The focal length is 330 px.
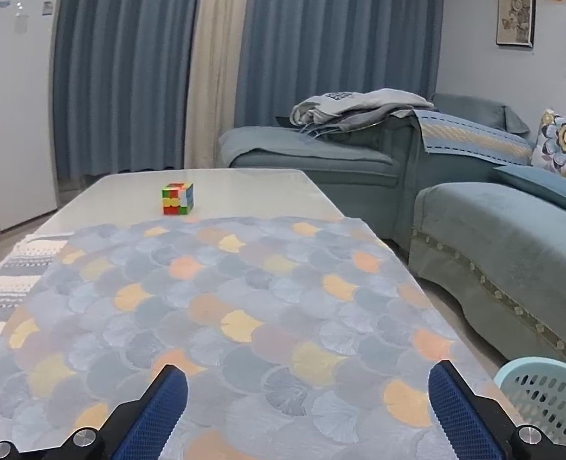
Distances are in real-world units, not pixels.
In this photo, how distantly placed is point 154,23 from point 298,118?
1234 millimetres

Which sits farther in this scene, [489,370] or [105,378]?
[489,370]

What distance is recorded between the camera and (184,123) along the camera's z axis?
6.825 feet

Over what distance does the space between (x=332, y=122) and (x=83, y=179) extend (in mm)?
1722

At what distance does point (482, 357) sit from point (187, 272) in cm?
88.5

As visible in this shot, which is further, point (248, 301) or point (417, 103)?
point (417, 103)

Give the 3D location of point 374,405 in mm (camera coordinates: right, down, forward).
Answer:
(76, 146, 246)

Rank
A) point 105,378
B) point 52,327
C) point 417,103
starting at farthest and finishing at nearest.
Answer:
point 417,103
point 52,327
point 105,378

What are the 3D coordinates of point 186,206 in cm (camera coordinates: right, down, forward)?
(-20.0, -5.2, 67.3)

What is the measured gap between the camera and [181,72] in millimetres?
1942

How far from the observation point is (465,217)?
968mm

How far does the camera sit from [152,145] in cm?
206.9

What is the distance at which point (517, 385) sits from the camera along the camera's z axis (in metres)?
0.378

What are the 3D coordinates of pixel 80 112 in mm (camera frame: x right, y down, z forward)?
(-1361, -835, 1860)

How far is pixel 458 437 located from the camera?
7.4 cm

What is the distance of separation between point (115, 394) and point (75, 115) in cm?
223.4

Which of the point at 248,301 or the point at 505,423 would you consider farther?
the point at 248,301

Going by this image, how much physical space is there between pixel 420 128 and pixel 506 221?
0.495 metres

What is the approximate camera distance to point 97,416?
0.214 metres

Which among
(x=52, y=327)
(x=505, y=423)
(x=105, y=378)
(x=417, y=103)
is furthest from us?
(x=417, y=103)

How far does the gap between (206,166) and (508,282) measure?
1.904 meters

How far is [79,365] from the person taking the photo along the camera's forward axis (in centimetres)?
26.3

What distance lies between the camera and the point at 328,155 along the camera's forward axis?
1.303m
